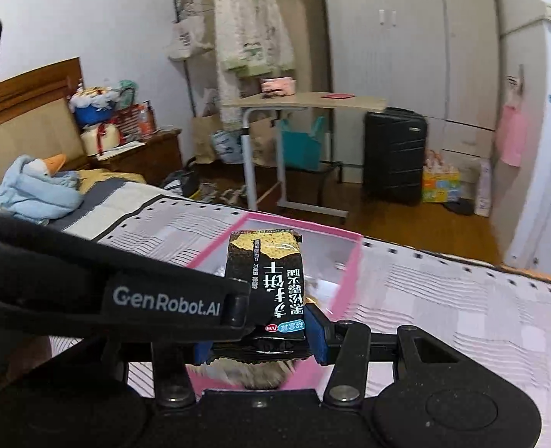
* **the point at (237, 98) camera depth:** 55.0 inches
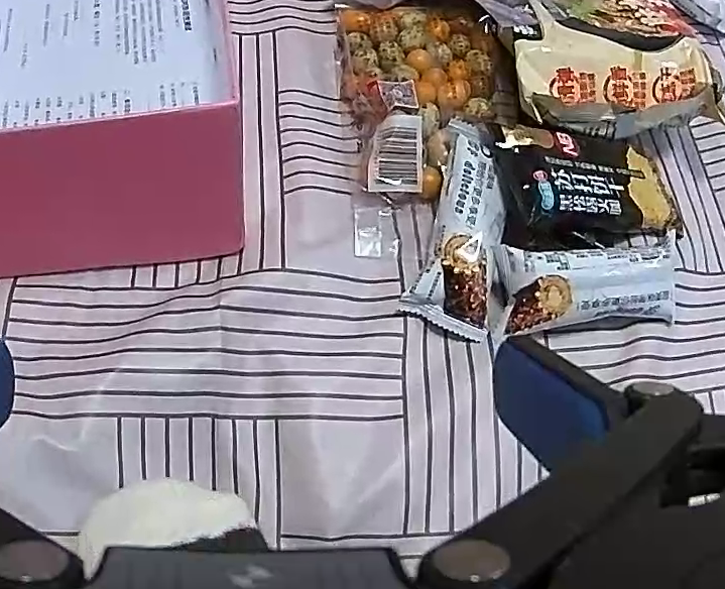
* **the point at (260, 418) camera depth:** 12.9 inches
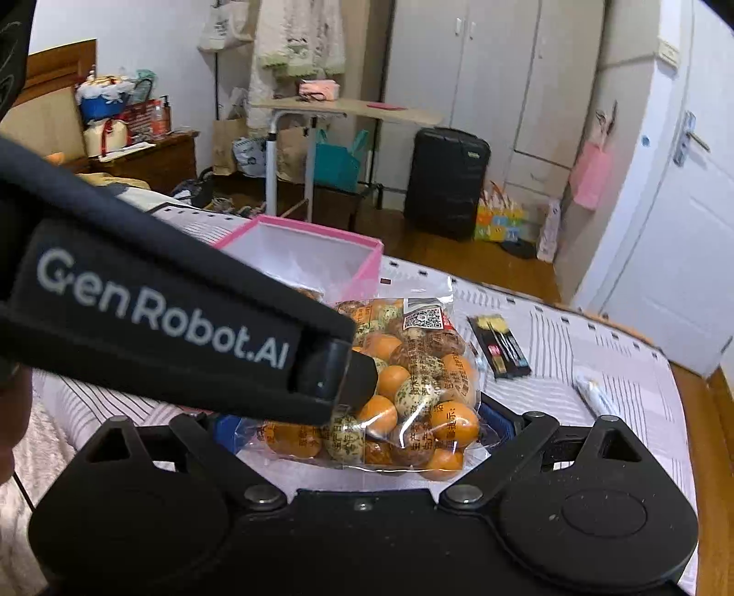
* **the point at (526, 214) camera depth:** 65.1 inches
